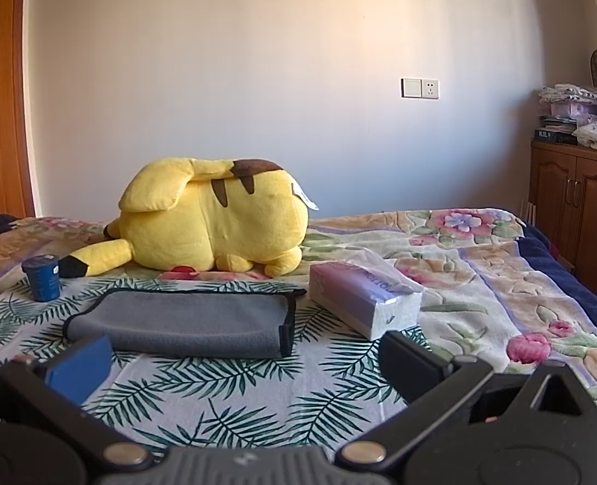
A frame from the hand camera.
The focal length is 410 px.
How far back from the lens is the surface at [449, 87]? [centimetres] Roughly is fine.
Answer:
158
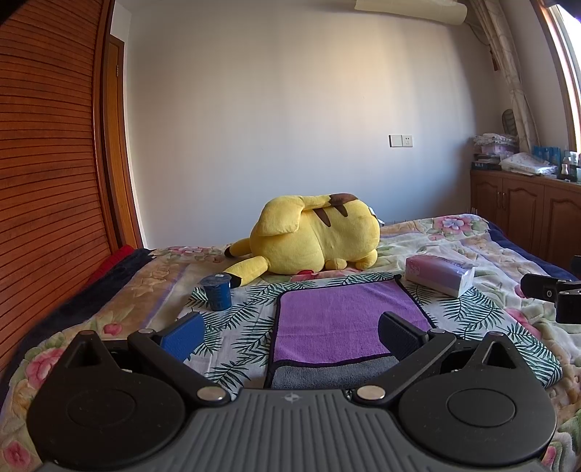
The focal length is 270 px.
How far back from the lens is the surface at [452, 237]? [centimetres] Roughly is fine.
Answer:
87
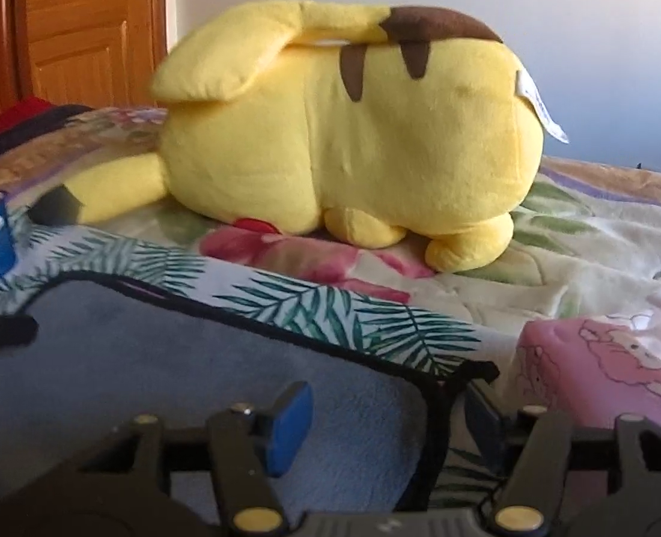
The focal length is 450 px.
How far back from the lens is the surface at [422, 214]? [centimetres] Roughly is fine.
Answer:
35
